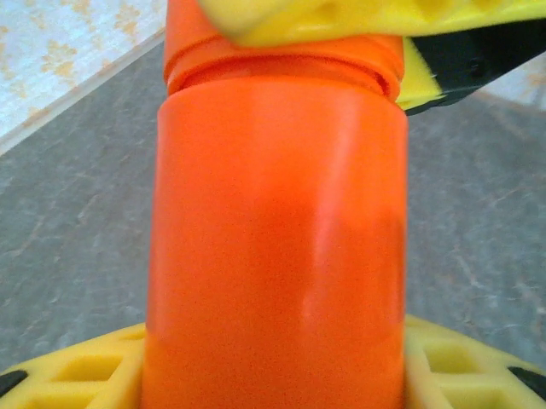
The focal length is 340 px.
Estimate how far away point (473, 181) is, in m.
0.430
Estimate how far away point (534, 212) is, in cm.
40.5
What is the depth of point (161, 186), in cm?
6.1
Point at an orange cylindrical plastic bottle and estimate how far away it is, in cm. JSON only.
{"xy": [275, 308], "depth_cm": 5.2}
